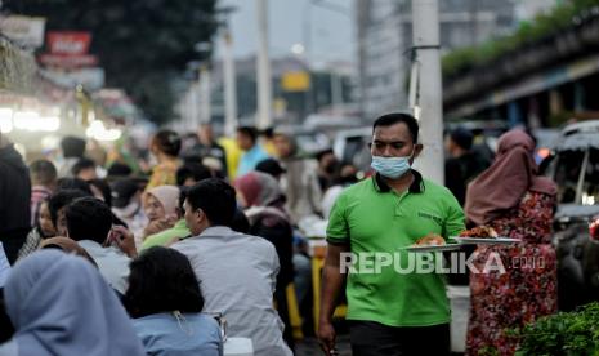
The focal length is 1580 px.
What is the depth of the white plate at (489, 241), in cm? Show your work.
Edge pixels: (453, 240), (521, 241)
Physical size: about 33.5 cm
Size in pixels = sqrt((521 - 453)^2 + (241 - 240)^2) = 68 px
Depth = focal length * physical size / size in pixels = 1580 * 33.5 / 68 = 778.4 cm
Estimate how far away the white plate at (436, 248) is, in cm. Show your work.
Edge pixels: (404, 249), (460, 247)
Physical size: about 26.9 cm
Size in pixels = sqrt((460 - 404)^2 + (249 - 247)^2) = 56 px
Depth = focal length * physical size / size in pixels = 1580 * 26.9 / 56 = 759.0 cm
